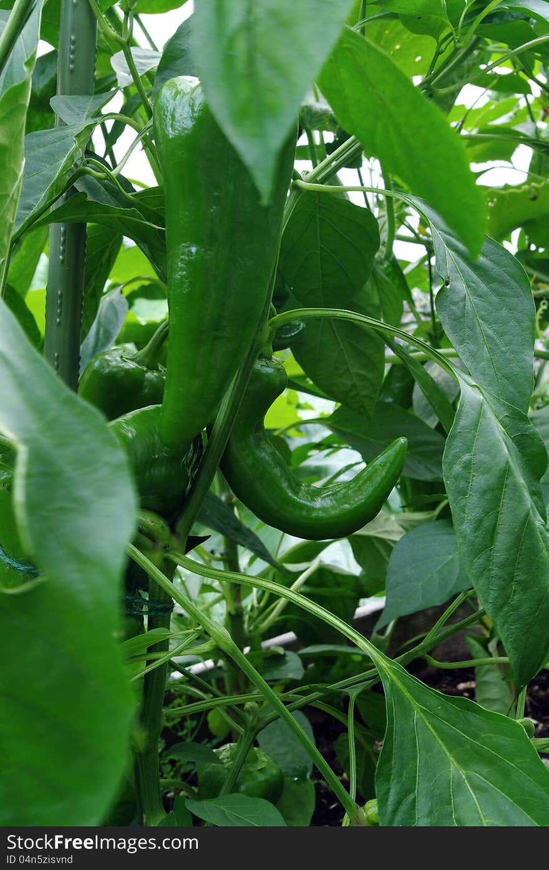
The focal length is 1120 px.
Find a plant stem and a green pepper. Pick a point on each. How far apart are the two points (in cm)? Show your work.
Plant stem: pixel (248, 669), depth ~ 51.5 cm
Green pepper: pixel (209, 253), depth ~ 48.3 cm
Difference in the image plane ~ 18.7 cm
Depth difference = 51.5 - 48.3 = 3.2 cm
Straight-line distance = sqrt(difference in the image plane**2 + depth difference**2) = sqrt(18.7**2 + 3.2**2) = 19.0 cm
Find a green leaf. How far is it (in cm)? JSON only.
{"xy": [403, 133], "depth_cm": 40.3}
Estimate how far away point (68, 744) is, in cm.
32.9
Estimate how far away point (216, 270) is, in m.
0.486
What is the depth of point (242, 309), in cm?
49.3
